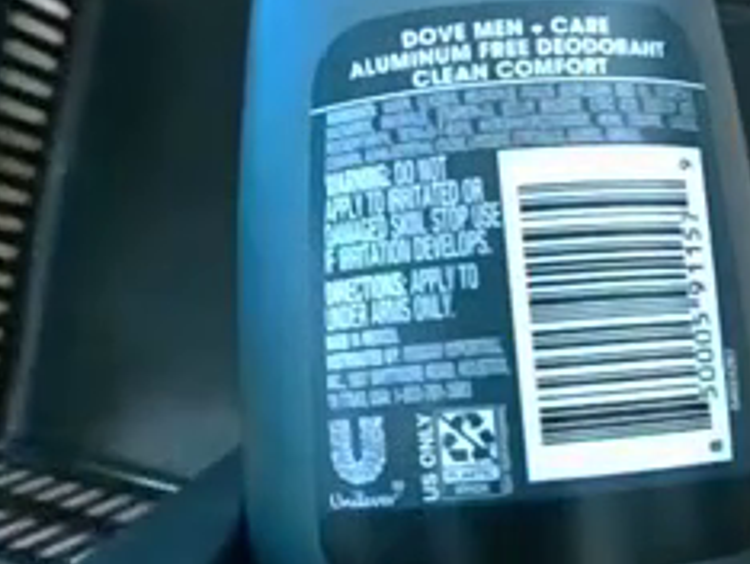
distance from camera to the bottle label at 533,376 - 7.4 cm
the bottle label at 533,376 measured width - 3.0 cm
